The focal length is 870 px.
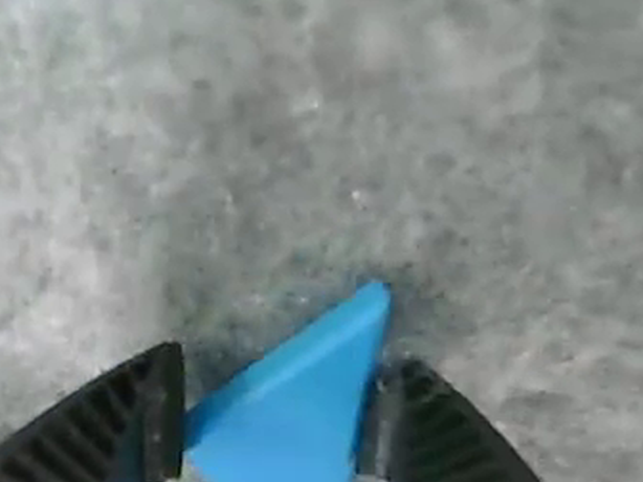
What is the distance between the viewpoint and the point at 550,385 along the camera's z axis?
121 mm

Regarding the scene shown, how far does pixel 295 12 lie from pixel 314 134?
0.015 metres

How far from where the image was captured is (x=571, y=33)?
10.3 cm

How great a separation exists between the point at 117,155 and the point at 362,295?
0.035 meters

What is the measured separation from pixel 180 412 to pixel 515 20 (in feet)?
0.208

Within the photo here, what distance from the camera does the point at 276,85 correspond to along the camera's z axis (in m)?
0.102

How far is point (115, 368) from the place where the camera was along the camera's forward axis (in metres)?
0.108

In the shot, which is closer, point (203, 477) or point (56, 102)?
point (56, 102)

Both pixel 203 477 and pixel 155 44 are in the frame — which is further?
pixel 203 477

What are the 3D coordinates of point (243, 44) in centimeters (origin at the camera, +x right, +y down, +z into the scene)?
(-0.9, -2.3, 10.0)

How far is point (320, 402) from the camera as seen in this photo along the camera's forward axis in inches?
4.41

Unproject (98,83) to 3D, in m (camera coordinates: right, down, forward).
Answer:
(-0.026, -0.019, 0.101)

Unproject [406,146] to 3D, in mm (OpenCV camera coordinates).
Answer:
(10, -11, 107)

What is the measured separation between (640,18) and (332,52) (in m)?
0.035

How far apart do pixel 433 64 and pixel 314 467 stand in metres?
0.054

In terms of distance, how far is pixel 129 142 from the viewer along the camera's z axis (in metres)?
0.104

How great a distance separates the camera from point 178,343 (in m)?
0.115

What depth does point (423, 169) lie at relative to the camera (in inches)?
4.26

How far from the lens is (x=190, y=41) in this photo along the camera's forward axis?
0.100 meters
